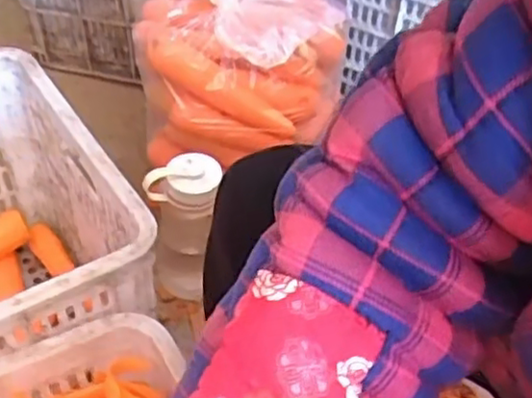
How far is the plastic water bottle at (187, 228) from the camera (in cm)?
84.7
